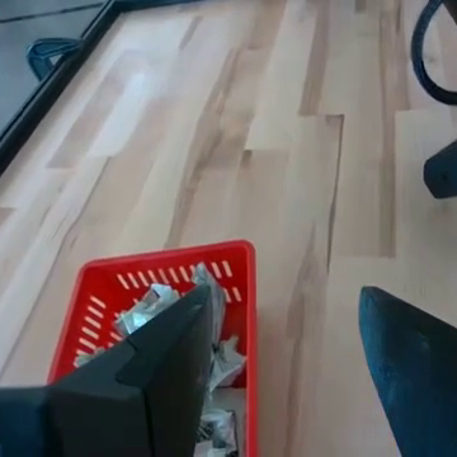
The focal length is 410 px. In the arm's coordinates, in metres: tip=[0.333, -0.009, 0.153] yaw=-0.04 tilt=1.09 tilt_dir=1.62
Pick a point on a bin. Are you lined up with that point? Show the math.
Bin: pixel (246, 272)
Where the gripper would land if lowered vertically: (318, 452)
Offset right in the image ≈ -0.028 m
Offset up in the image ≈ 0.078 m
Image right, in the arm's axes = (cos(yaw), sin(yaw)) = (cos(-0.04), sin(-0.04)) = (0.999, -0.040)
Image up, in the arm's axes = (-sin(yaw), cos(yaw)) = (0.040, 0.999)
Move = offset right × image right + offset up × image up = -0.028 × (0.999, -0.040) + 0.078 × (0.040, 0.999) = (-0.025, 0.079) m
Goal = tip + move = (0.333, -0.009) + (-0.025, 0.079) = (0.308, 0.070) m
Length of the move = √((-0.025)² + 0.079²) = 0.083 m
Lined up (within 0.02 m)? 0.083 ≥ 0.02, so no
